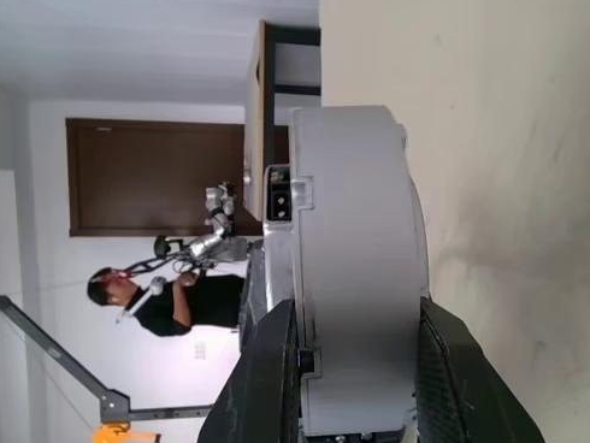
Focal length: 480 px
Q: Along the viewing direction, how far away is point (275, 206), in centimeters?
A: 10.6 centimeters.
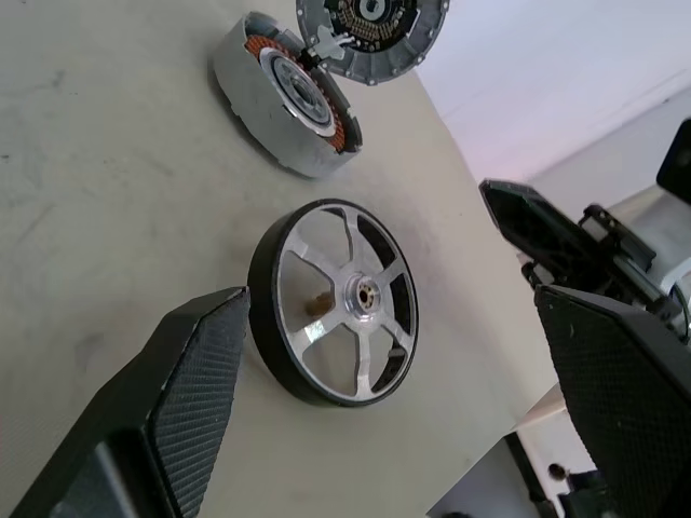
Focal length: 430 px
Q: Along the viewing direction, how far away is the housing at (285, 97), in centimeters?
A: 20.6 centimeters.
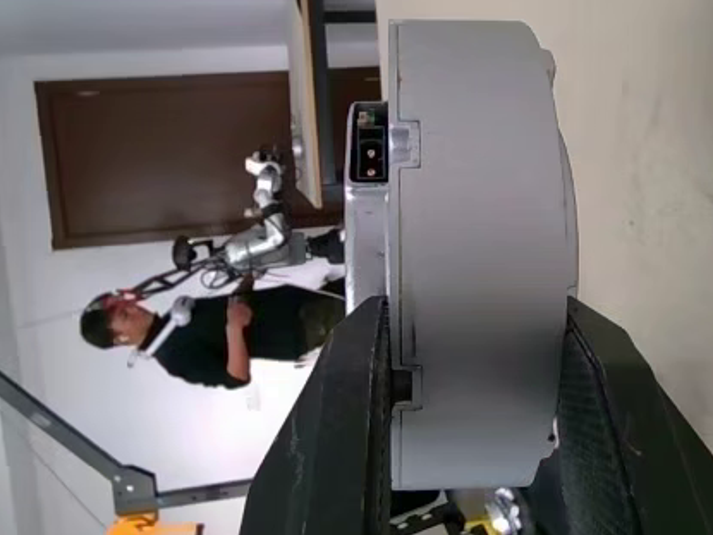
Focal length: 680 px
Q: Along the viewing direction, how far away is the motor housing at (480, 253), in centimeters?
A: 8.7 centimeters.
